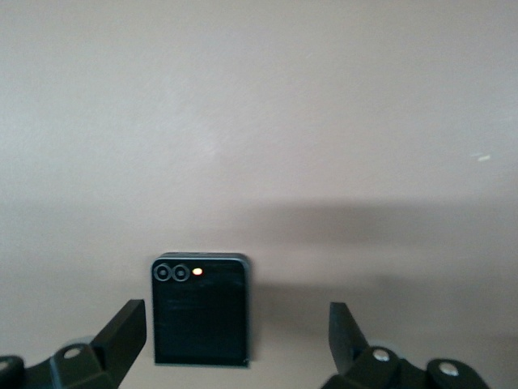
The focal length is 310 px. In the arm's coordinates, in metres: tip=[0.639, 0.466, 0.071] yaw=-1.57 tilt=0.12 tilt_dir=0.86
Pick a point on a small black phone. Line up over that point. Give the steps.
Small black phone: pixel (200, 288)
Spot straight below the gripper: (254, 270)
Offset right in the picture ≈ -0.037 m
Offset up in the picture ≈ -0.009 m
Picture right, in the arm's axes = (cos(yaw), sin(yaw)) = (cos(-1.57), sin(-1.57)) = (0.001, -1.000)
Picture up, in the arm's axes = (-sin(yaw), cos(yaw)) = (1.000, 0.001)
Move = offset right × picture right + offset up × picture up = -0.037 × (0.001, -1.000) + (-0.009) × (1.000, 0.001) = (-0.009, 0.037) m
New position = tip + move = (0.639, 0.466) + (-0.009, 0.037) = (0.630, 0.503) m
Length of the move = √((-0.009)² + 0.037²) = 0.038 m
Lined up before the move (within 0.02 m)? 0.038 ≥ 0.02, so no
